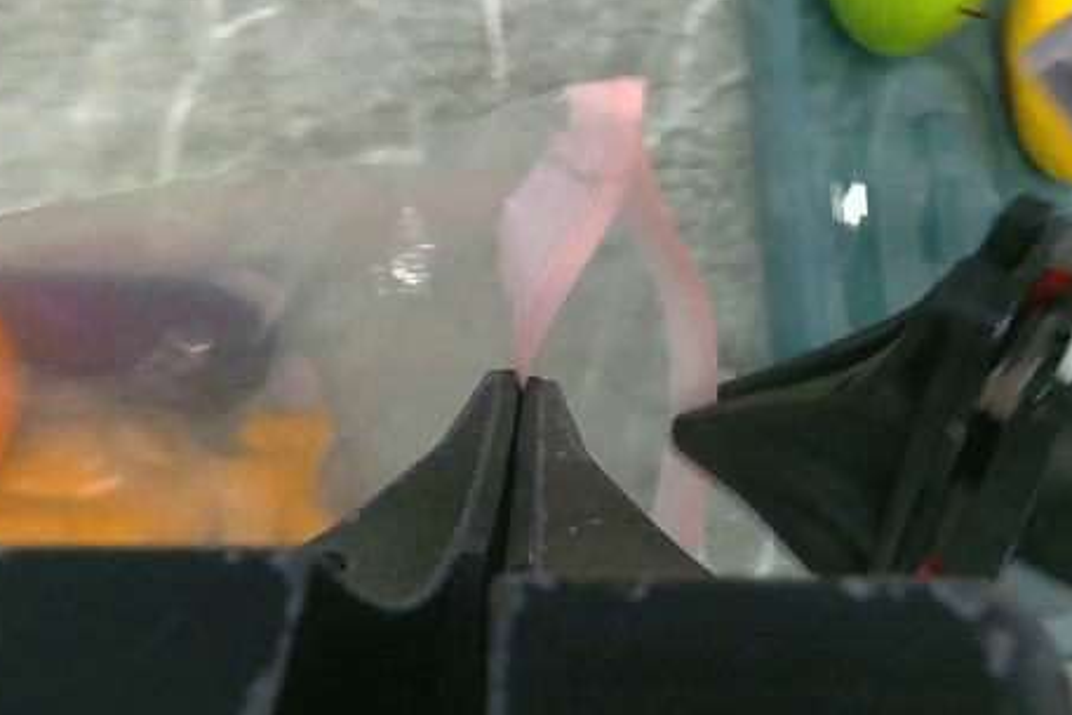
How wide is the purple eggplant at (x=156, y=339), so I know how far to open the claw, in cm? Somewhere near 4.0 centimeters.
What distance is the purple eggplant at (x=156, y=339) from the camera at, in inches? 12.6 inches or so.
